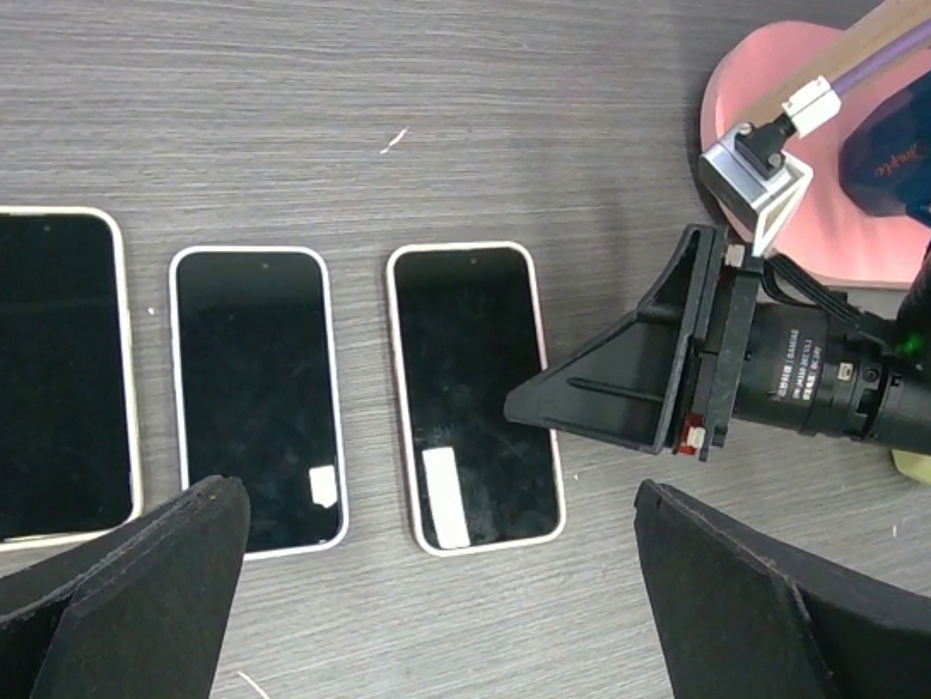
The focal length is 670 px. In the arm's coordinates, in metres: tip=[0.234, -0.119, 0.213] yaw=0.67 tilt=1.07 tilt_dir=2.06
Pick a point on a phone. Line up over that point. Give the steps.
Phone: pixel (485, 491)
Spot straight below the gripper: (321, 513)
Error right in the picture ≈ 0.086 m
Error up in the picture ≈ 0.012 m
Picture right, in the arm's axes = (cos(yaw), sin(yaw)) = (cos(0.67), sin(0.67)) = (0.784, 0.621)
Picture up, in the arm's axes = (-sin(yaw), cos(yaw)) = (-0.621, 0.784)
Move = error right × picture right + error up × picture up = 0.086 × (0.784, 0.621) + 0.012 × (-0.621, 0.784) = (0.060, 0.063) m
Goal = tip + move = (0.234, -0.119) + (0.060, 0.063) = (0.294, -0.056) m
Distance to move = √(0.060² + 0.063²) = 0.087 m
Lined up already (within 0.02 m)? 0.087 ≥ 0.02, so no
